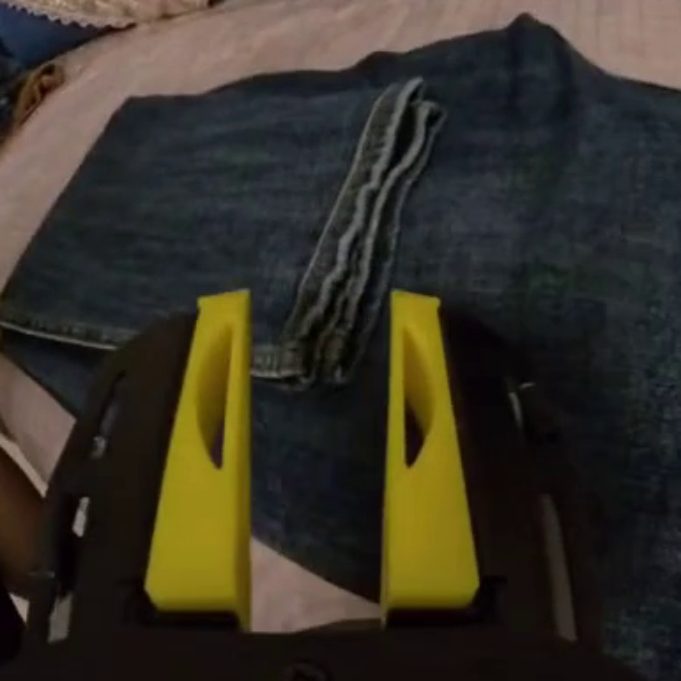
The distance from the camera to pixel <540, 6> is 46.6 cm.
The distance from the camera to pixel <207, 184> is 49.9 cm.
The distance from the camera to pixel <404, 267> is 34.8 cm.
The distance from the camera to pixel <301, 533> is 29.4 cm.
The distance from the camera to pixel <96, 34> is 103.9 cm.
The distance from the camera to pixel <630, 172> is 31.5 cm.
